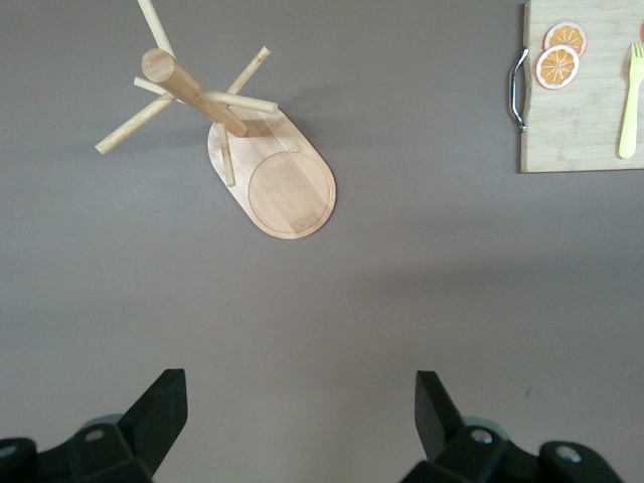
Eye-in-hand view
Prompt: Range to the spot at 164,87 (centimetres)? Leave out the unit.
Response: 30.0

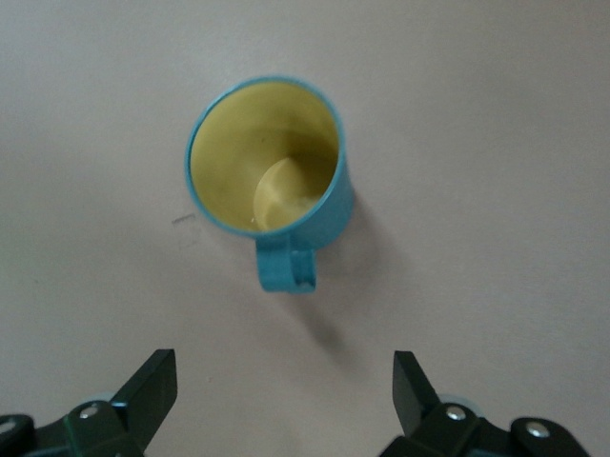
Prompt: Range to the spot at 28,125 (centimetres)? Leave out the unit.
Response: 33.6

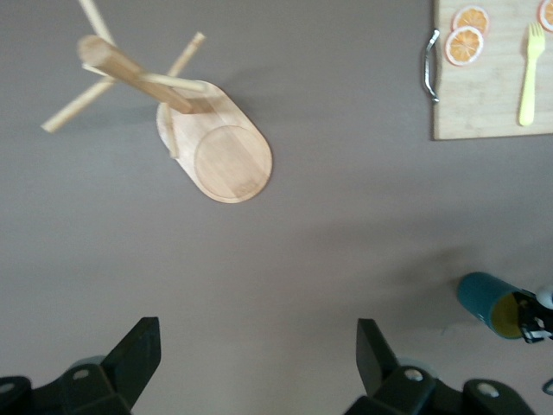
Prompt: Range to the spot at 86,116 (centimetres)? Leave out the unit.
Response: 55.1

